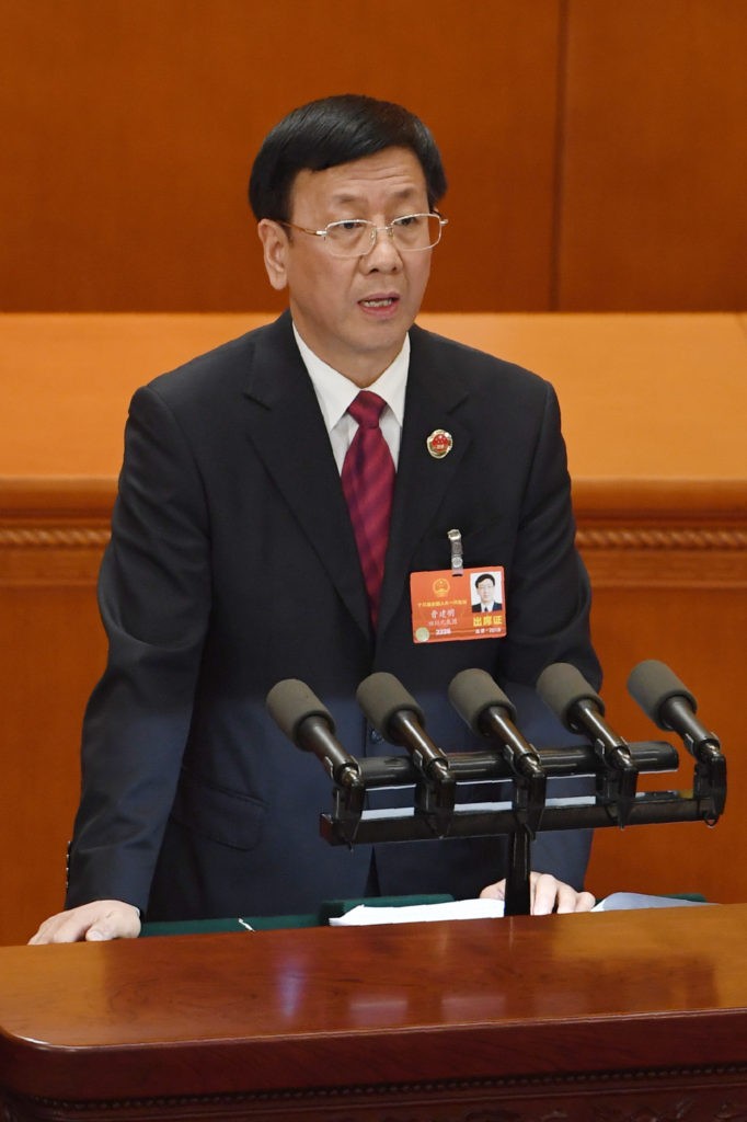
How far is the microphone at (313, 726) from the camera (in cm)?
1248.2
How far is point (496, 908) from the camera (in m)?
12.740
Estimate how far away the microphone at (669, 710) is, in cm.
1254.0
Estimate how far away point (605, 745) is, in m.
12.527
